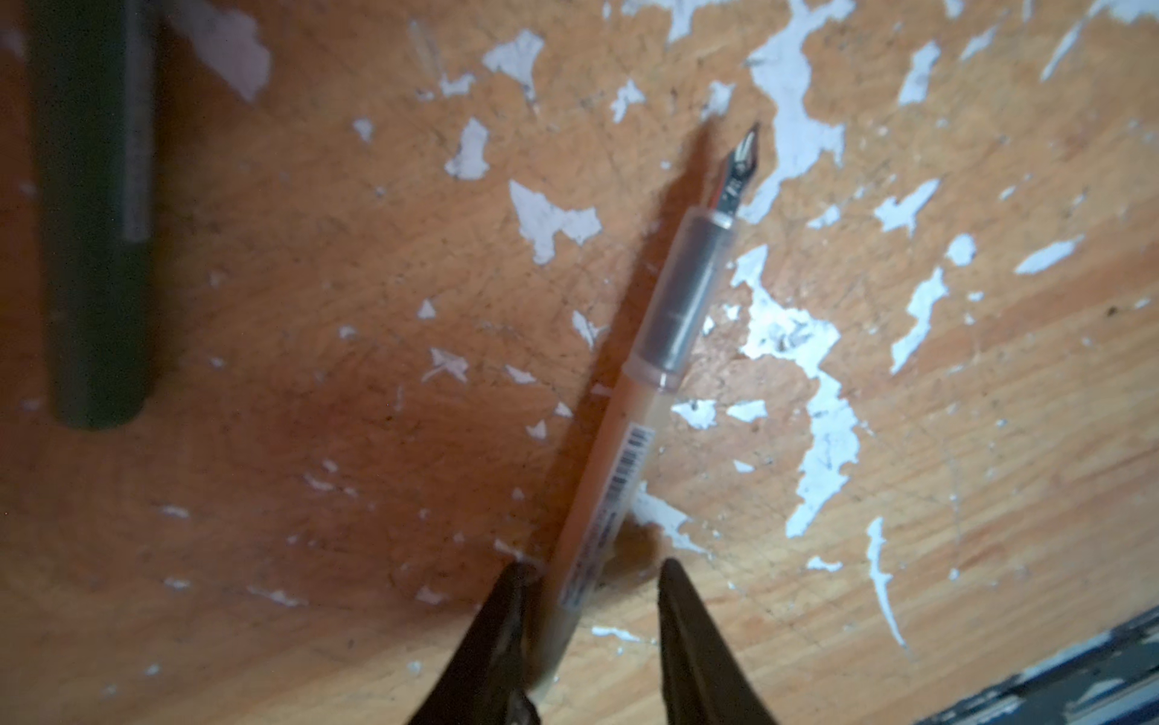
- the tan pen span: 11.8 centimetres
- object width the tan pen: 1.1 centimetres
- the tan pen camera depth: 7.6 centimetres
